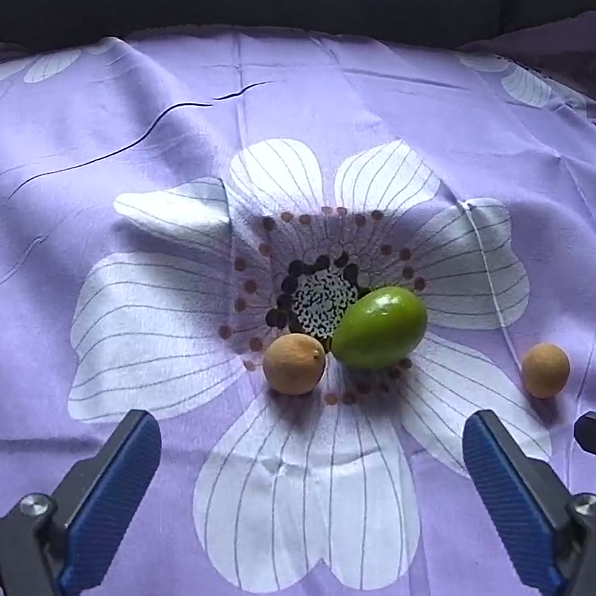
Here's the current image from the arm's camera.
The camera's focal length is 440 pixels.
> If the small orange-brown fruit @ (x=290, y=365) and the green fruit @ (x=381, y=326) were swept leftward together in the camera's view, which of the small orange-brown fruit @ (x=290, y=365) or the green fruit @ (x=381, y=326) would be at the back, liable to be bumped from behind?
The green fruit
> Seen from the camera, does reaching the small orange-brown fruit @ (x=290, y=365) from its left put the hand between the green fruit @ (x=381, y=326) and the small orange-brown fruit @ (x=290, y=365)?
No
